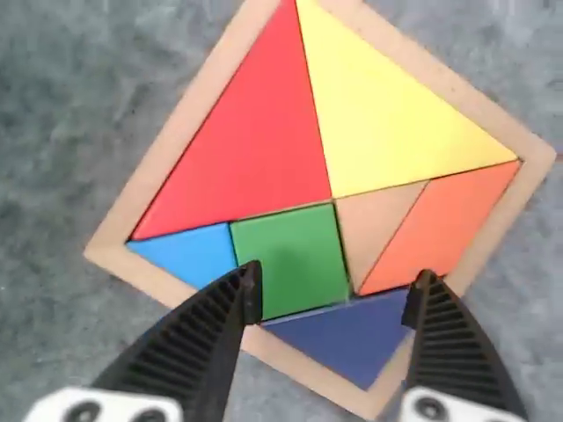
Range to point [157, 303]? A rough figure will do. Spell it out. Fifteen centimetres.
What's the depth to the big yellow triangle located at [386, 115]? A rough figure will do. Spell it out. Fourteen centimetres.
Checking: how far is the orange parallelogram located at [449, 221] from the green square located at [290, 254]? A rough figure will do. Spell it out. Six centimetres.
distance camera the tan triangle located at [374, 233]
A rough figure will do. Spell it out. Fourteen centimetres.
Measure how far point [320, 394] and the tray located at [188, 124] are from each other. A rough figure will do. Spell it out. Eleven centimetres.
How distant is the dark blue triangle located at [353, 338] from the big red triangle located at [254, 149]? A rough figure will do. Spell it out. Eight centimetres.
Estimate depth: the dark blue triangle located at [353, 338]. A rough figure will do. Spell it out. Fifteen centimetres.
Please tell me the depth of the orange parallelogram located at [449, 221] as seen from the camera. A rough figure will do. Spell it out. Fourteen centimetres.
